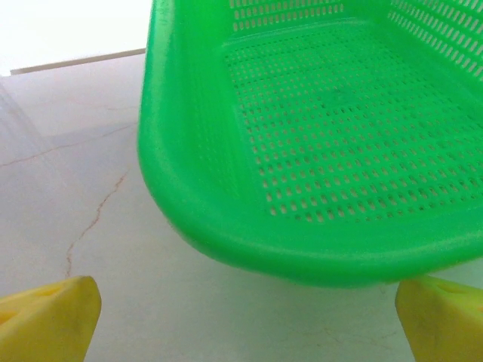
Q: Gripper needs to face the green basket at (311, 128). What's the shift across and up/down? Don't use digits.
A: right: five centimetres, then up: one centimetre
Q: How much farther forward along the gripper's pointing direction is the green basket than the fingertips? Don't use digits.
A: sixteen centimetres
